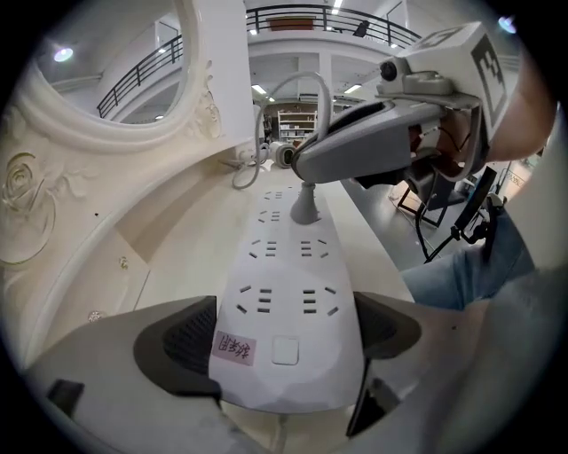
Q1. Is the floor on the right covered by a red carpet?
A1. No, it's bare and grey.

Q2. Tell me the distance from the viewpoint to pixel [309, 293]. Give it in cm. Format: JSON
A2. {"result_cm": 8.7}

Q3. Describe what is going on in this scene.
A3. A gripper holds a white power strip over a pale, ornate dressing table, while a second hand-held gripper brings a plug to the strip's far end. A person in blue jeans is on the right. Behind them is a large indoor space with shelves and an upper level with a curved railing.

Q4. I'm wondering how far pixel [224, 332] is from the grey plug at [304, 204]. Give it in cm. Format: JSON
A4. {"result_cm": 12.2}

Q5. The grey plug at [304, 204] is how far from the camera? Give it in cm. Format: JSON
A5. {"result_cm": 12.6}

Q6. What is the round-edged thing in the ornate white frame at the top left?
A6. A mirror.

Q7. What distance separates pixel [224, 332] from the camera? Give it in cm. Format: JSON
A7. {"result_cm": 6.9}

